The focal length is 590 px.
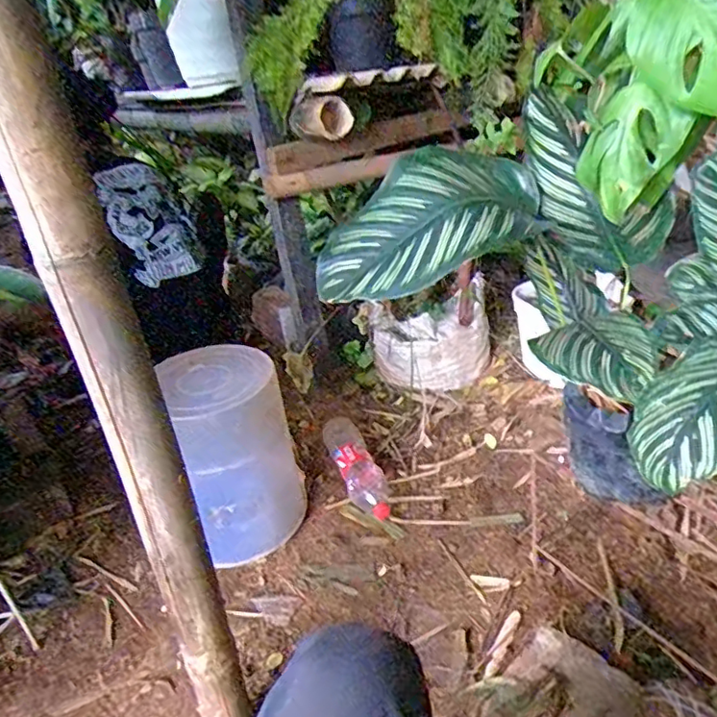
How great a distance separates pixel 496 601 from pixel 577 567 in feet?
0.533

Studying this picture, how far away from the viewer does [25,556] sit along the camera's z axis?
1235 mm

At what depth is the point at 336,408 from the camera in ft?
5.358

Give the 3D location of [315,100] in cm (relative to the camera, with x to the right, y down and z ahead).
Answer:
(-8.2, -49.7, 113.9)

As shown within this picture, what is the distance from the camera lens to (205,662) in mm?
738

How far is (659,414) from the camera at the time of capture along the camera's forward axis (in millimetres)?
585

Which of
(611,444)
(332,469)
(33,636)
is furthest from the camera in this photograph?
(332,469)

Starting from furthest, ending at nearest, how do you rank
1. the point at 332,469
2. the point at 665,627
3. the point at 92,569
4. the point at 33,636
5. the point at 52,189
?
1. the point at 332,469
2. the point at 92,569
3. the point at 33,636
4. the point at 665,627
5. the point at 52,189

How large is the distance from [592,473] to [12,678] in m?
1.011

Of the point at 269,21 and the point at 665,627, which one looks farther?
the point at 269,21

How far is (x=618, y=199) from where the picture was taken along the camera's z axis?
0.550 m

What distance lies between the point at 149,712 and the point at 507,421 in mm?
945

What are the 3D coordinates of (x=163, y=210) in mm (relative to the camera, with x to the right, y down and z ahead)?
(-491, -375, 1494)

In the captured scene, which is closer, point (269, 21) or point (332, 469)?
point (269, 21)

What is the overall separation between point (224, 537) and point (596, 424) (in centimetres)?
74.5

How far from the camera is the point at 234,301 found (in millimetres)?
2366

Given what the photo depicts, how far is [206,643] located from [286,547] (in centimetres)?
48.8

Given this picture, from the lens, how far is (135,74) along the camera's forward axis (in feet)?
6.092

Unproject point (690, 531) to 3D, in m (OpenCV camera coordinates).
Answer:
(0.602, 0.314, 1.072)

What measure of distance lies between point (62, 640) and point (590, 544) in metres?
0.985

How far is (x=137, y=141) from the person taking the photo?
2.290 metres

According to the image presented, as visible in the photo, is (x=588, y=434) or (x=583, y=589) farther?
(x=583, y=589)

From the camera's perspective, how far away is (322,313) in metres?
1.465
